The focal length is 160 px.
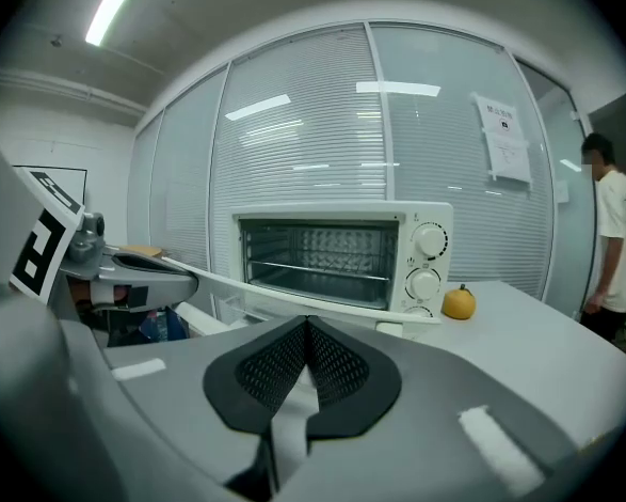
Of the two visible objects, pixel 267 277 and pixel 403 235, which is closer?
pixel 403 235

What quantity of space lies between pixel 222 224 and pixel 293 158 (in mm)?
592

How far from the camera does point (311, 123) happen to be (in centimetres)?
67.1

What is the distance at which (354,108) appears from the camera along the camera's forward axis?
0.601 m

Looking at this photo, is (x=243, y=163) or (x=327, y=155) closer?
(x=327, y=155)

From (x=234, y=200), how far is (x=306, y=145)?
1.700 ft

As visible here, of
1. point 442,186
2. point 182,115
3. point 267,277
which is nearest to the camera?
point 267,277

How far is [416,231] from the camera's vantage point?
0.655 feet

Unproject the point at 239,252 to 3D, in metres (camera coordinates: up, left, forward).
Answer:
(-0.005, 0.163, 0.338)

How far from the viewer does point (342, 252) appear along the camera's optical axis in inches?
19.13

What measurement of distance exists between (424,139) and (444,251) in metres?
0.690

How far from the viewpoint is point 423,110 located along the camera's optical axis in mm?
507

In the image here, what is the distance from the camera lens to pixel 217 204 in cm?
90.7

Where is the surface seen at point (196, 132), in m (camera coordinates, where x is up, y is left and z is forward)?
(0.900, 0.900, 0.884)

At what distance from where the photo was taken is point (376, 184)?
643mm

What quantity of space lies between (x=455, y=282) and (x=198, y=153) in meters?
1.721

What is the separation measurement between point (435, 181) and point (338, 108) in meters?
0.576

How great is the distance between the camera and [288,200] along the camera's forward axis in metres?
0.770

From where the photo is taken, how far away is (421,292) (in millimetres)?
200

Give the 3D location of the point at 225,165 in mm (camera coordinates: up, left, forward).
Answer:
(534, 549, 848)

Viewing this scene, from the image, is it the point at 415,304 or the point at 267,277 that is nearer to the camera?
the point at 415,304

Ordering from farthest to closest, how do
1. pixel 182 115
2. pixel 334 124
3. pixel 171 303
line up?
pixel 182 115 → pixel 334 124 → pixel 171 303

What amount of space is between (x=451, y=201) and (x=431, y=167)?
0.174m
